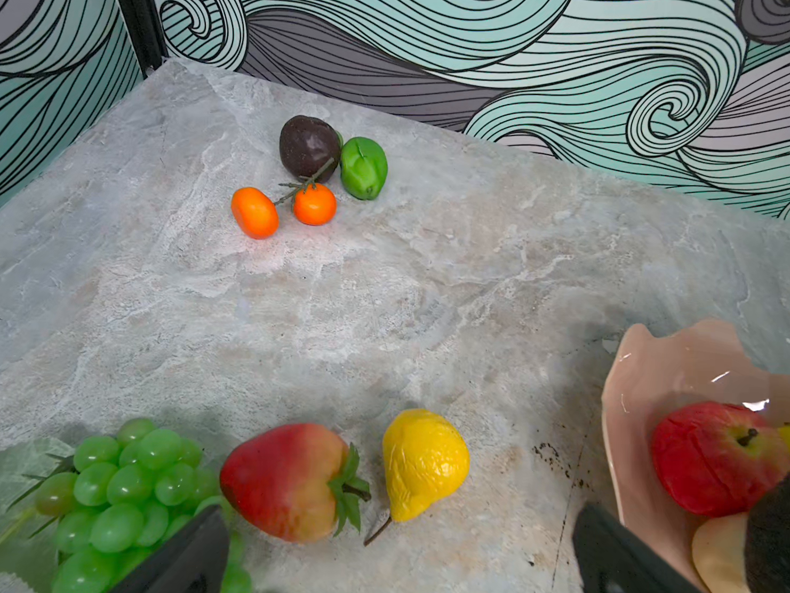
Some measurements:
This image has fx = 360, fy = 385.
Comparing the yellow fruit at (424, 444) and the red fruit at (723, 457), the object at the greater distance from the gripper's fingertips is the red fruit.
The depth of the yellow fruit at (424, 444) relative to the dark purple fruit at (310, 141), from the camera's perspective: closer.
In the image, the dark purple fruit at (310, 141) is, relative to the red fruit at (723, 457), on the left.
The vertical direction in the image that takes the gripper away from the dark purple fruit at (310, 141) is down.
